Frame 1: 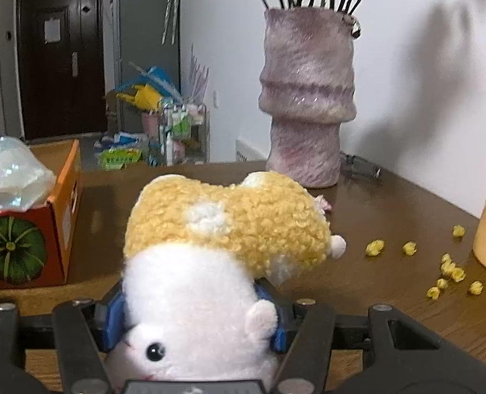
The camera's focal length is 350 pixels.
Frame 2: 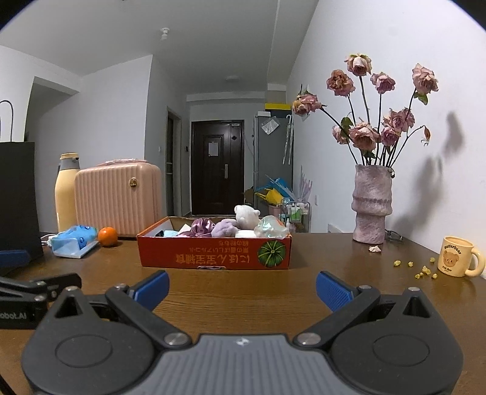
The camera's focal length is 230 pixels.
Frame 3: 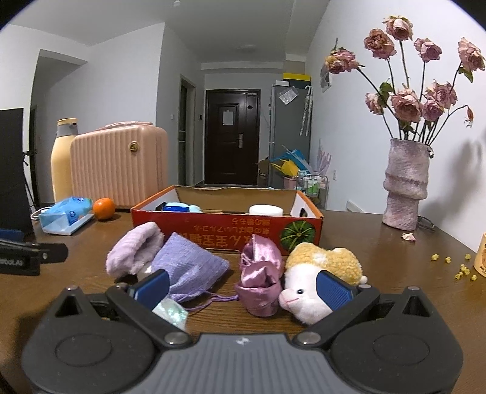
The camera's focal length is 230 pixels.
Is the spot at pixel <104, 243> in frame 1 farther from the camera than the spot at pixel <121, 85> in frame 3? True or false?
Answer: false
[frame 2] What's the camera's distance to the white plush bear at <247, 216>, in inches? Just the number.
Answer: 21.0
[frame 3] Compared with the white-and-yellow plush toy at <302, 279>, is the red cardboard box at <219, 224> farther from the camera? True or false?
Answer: true
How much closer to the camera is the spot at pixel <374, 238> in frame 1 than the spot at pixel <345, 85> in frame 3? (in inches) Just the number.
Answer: 42.4
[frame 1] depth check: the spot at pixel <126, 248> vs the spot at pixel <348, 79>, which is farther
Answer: spot at pixel <348, 79>
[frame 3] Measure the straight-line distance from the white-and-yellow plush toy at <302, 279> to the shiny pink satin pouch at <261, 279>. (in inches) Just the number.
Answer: 1.8
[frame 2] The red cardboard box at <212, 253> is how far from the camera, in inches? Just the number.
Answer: 18.0
